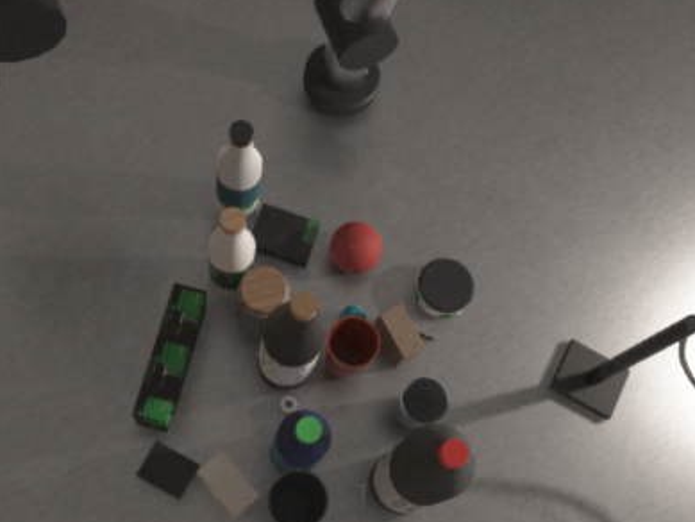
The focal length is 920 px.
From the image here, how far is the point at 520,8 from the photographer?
1.55 meters

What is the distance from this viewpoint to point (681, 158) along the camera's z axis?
4.924 ft

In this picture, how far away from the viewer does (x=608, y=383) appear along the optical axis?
1338 mm

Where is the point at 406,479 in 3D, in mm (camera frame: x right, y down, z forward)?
(68, 249, 1035)

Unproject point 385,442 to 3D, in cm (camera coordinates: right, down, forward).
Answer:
(5.4, 25.4, 128.0)

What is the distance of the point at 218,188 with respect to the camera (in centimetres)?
128.2

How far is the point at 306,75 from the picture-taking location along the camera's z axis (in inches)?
55.74

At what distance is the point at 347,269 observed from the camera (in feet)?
4.31

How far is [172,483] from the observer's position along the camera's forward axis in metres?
1.19

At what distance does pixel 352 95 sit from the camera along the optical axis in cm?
141.3

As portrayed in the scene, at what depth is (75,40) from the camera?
141.8cm

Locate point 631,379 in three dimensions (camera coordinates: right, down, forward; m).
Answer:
(0.429, 0.179, 1.361)
